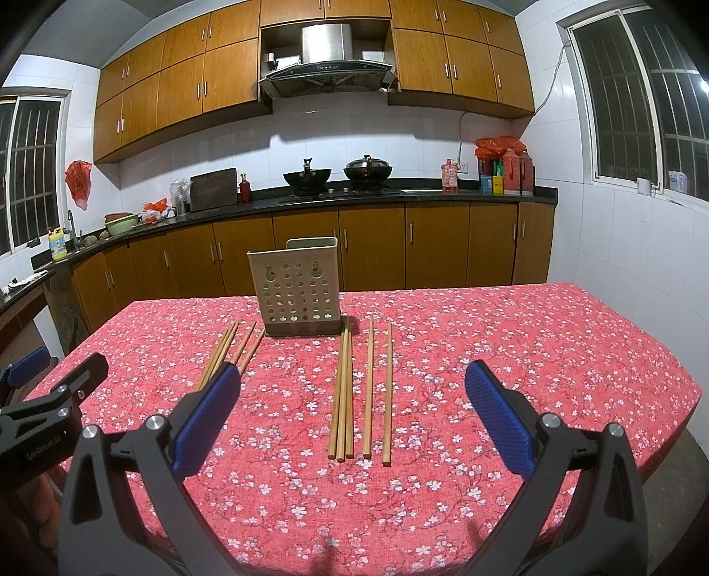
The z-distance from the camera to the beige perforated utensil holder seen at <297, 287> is 0.4 m.
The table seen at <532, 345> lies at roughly 0.4 m from the camera.
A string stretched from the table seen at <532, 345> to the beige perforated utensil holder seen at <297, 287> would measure 0.4 m.
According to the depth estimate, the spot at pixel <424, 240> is 1.6 m from the camera.
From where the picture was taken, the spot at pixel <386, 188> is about 1.9 m away.
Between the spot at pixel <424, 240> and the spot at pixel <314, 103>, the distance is 1.3 m.
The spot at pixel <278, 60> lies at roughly 1.5 m from the camera.
